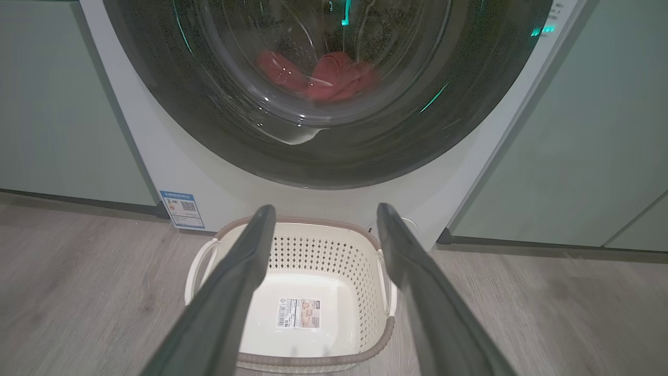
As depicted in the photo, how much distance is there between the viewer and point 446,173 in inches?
18.36

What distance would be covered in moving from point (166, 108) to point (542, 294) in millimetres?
897

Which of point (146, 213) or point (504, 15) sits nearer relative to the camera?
point (504, 15)

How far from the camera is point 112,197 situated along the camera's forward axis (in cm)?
56.5

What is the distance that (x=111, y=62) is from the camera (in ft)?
1.16

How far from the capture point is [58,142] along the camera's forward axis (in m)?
0.47

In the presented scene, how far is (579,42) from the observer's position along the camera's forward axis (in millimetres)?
327

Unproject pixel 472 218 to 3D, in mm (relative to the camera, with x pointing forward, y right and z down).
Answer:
(569, 311, 44)

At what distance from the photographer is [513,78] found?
306mm

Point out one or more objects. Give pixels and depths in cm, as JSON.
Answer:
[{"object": "red clothes", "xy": [334, 75], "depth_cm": 43.7}, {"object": "washing machine door", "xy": [366, 161], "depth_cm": 40.9}]

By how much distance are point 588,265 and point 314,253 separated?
32.13 inches

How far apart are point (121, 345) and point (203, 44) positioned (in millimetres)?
539

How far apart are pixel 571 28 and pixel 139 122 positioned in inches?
25.72

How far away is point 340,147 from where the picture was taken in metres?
0.41

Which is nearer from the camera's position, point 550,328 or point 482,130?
point 482,130

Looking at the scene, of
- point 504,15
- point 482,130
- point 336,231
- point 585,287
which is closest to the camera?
point 504,15

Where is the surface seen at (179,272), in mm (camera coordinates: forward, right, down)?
(570, -350, 168)

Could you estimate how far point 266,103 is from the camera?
0.41 meters
